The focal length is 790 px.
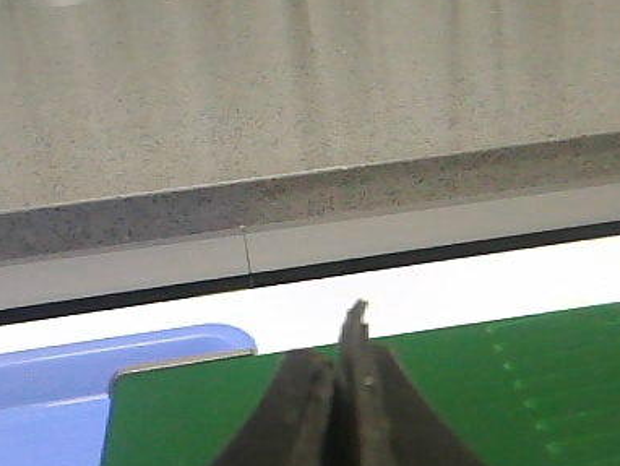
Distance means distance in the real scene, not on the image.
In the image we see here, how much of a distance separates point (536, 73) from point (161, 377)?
0.454m

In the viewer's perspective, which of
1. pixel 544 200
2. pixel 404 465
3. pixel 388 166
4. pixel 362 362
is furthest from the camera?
pixel 544 200

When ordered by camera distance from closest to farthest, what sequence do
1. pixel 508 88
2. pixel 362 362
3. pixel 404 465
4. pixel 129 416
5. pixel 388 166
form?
pixel 404 465 < pixel 362 362 < pixel 129 416 < pixel 388 166 < pixel 508 88

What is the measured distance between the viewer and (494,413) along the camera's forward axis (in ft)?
1.265

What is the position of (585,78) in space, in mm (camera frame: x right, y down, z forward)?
(241, -135, 689)

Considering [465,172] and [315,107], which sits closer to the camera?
[465,172]

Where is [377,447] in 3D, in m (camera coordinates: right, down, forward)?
(0.007, 0.023, 0.086)

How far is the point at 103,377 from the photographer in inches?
20.63

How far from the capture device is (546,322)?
1.436ft

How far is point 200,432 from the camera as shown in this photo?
1.305 ft

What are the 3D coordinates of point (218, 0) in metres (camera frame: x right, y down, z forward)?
(-0.125, -0.318, 1.089)

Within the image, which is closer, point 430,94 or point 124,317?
point 124,317

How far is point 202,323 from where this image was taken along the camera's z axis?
58.9 centimetres

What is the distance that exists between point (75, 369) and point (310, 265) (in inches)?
7.72

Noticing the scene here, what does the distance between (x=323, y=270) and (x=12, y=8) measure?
0.749m

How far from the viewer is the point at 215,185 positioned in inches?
22.78

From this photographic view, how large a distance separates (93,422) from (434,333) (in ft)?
0.733

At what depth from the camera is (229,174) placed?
592 mm

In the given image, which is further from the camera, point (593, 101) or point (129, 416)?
point (593, 101)

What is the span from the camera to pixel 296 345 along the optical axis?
55.2 cm

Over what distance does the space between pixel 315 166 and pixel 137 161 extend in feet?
0.477

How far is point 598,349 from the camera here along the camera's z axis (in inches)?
16.30

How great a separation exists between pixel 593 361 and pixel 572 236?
0.832 feet
